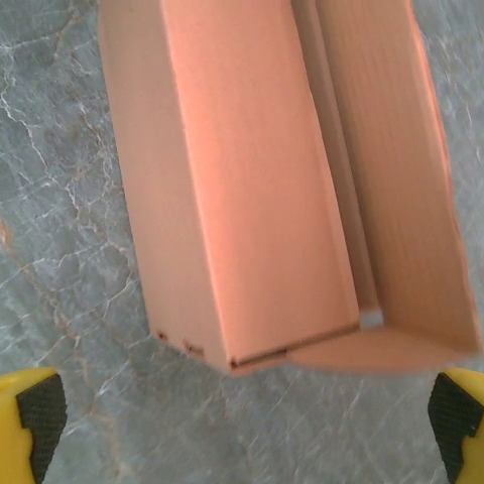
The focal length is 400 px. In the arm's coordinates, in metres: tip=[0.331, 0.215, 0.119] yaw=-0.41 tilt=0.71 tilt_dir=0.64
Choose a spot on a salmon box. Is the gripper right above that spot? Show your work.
Salmon box: pixel (280, 146)
Where the gripper would land: (237, 381)
Offset right in the image ≈ 0.014 m
Offset up in the image ≈ 0.066 m
Image right, in the arm's axes = (cos(yaw), sin(yaw)) = (cos(-0.41), sin(-0.41)) = (0.917, -0.399)
Image up, in the arm's axes = (-sin(yaw), cos(yaw)) = (0.399, 0.917)
Move = offset right × image right + offset up × image up = 0.014 × (0.917, -0.399) + 0.066 × (0.399, 0.917) = (0.039, 0.055) m
New position = tip + move = (0.331, 0.215) + (0.039, 0.055) = (0.370, 0.270) m
Length of the move = √(0.039² + 0.055²) = 0.067 m
Lined up (within 0.02 m)? 0.067 ≥ 0.02, so no
